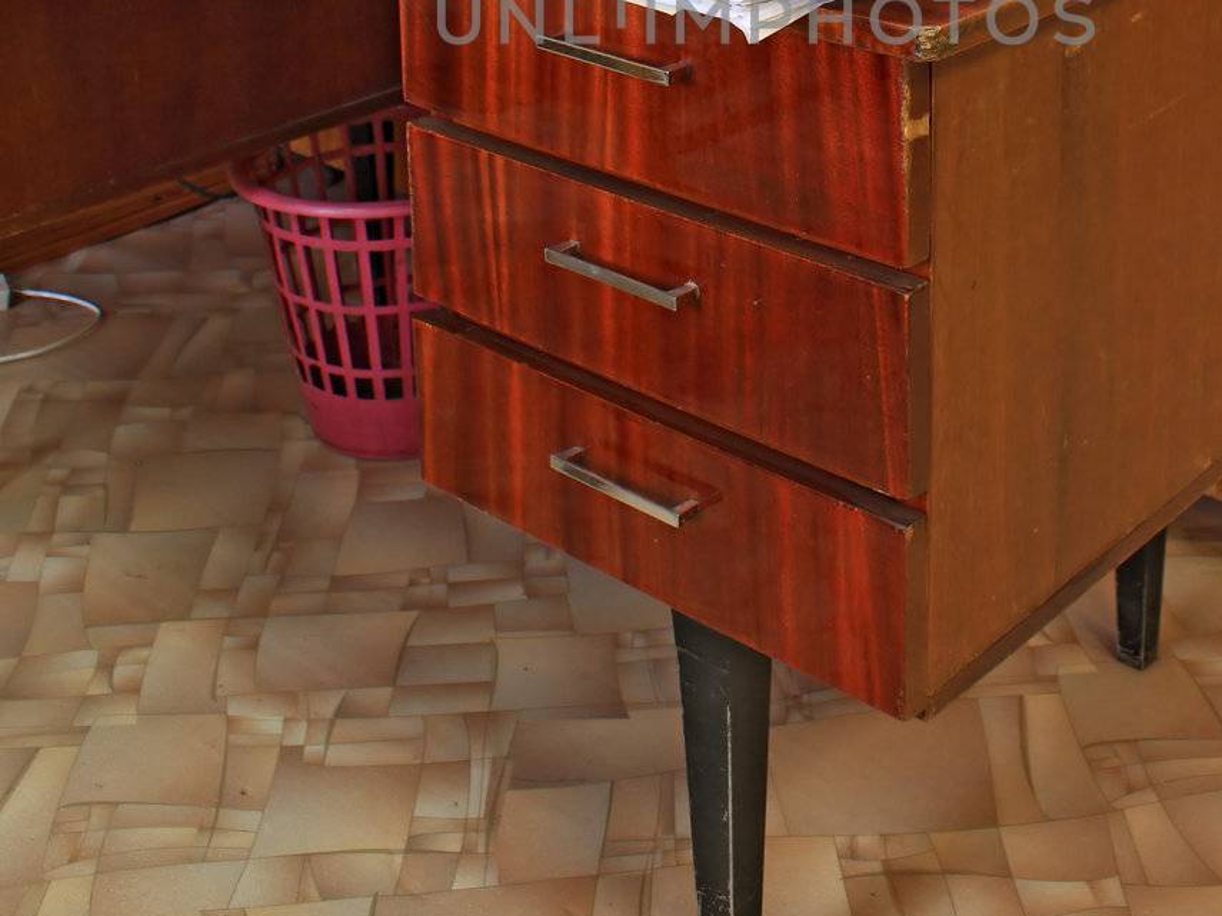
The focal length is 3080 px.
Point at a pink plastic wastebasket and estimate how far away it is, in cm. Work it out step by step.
Pixel: (346, 277)
Edges: (323, 132), (373, 456)
Apparent size = √((373 - 323)² + (456 - 132)²) = 328 px
Real size ≈ 25.9 cm
Depth = focal length × real size / apparent size = 3080 × 25.9 / 328 = 243.2 cm
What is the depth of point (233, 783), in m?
2.06
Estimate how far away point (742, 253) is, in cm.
170.2
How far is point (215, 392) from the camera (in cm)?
255.2
